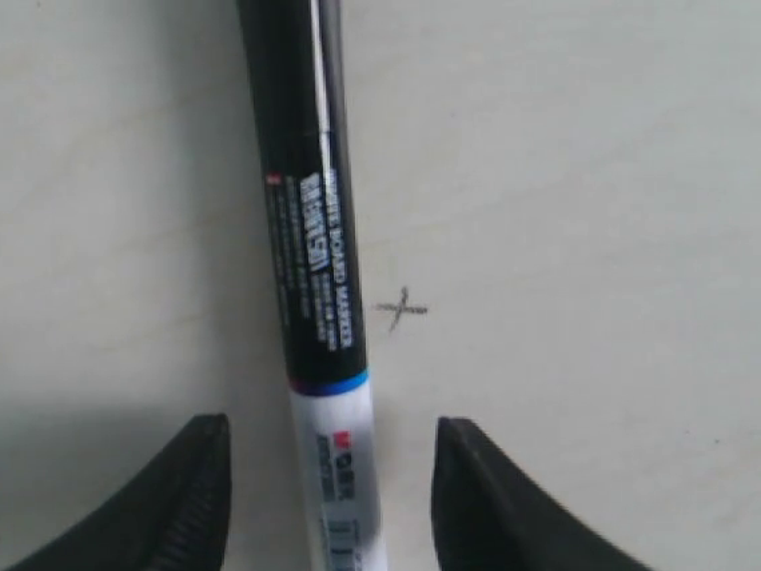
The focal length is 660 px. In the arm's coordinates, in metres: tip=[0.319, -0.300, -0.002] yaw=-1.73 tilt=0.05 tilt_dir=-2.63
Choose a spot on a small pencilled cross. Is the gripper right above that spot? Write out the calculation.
Small pencilled cross: at (403, 310)
Going straight down, the gripper lands at: (340, 465)
Error right in the picture: about 0.012 m
Error up in the picture: about 0.024 m
Picture right, in the arm's axes = (cos(yaw), sin(yaw)) = (cos(-1.73), sin(-1.73)) = (-0.159, -0.987)
Picture up, in the arm's axes = (-sin(yaw), cos(yaw)) = (0.987, -0.159)
Move = error right * picture right + error up * picture up = 0.012 * (-0.159, -0.987) + 0.024 * (0.987, -0.159) = (0.022, -0.016) m
New position = tip + move = (0.319, -0.300) + (0.022, -0.016) = (0.341, -0.316) m
Distance to move = sqrt(0.022^2 + (-0.016)^2) = 0.027 m
Lined up (within 0.02 m)? 0.027 >= 0.02, so no
